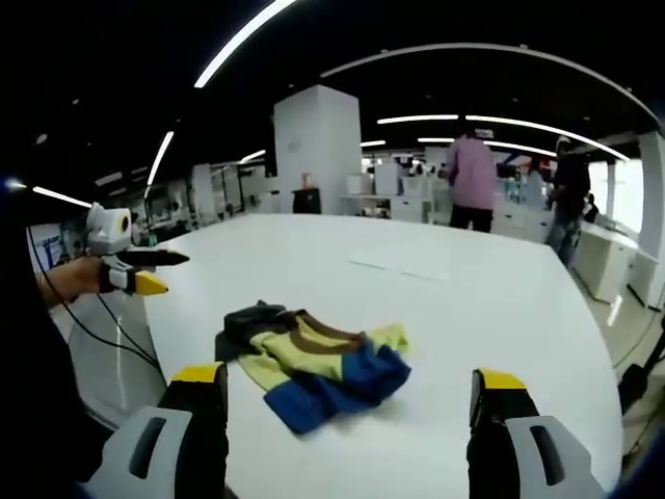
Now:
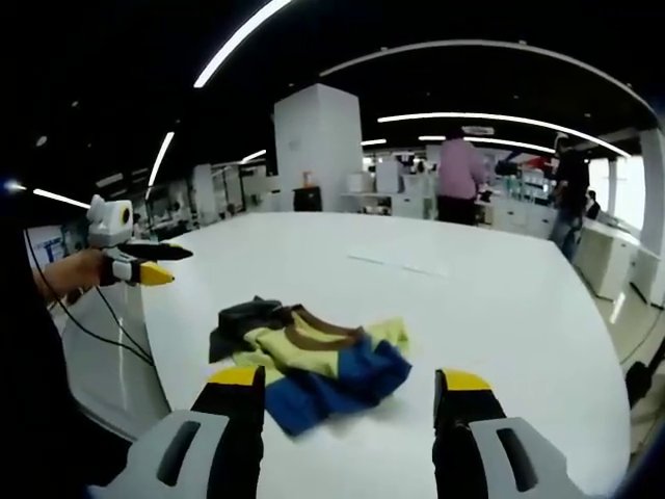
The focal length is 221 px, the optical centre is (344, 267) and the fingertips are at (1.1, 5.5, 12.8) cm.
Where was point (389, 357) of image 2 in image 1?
[390, 361]
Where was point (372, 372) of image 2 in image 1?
[375, 375]
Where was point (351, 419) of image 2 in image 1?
[354, 418]
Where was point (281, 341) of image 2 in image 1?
[286, 345]
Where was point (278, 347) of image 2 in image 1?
[284, 351]
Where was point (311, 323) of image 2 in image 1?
[315, 328]
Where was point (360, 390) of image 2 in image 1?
[365, 393]
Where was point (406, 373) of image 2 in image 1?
[406, 376]
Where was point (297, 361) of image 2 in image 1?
[303, 364]
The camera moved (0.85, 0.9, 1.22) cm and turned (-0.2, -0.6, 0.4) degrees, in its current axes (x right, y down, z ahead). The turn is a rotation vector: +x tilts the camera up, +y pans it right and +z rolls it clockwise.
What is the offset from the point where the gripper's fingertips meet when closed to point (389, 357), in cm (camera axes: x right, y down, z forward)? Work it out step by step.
Same point in image 1: (390, 361)
Lens distortion: small
With the camera's turn undone = (390, 361) rotated by (0.2, 0.6, -0.4) degrees = (393, 360)
Parallax in x = 393 - 389 = 4 px, too small to triangulate
Depth by eye ≈ 21.7 cm
Right of the camera ≈ 4.8 cm
Down from the camera ≈ 9.6 cm
Offset = (right, down, depth) - fingertips = (4.8, 9.6, 21.7) - (1.1, 5.5, 12.8) = (3.7, 4.1, 8.9) cm
Between the fingers? no
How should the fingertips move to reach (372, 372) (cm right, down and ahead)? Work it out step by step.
Same point in image 1: (375, 375)
Lens distortion: small
With the camera's turn undone = (375, 375) rotated by (0.2, 0.6, -0.4) degrees = (378, 374)
Parallax in x = 378 - 372 = 6 px, too small to triangulate
Depth by eye ≈ 20.7 cm
Right of the camera ≈ 2.9 cm
Down from the camera ≈ 10.8 cm
Offset = (right, down, depth) - fingertips = (2.9, 10.8, 20.7) - (1.1, 5.5, 12.8) = (1.8, 5.3, 7.9) cm
Between the fingers? no
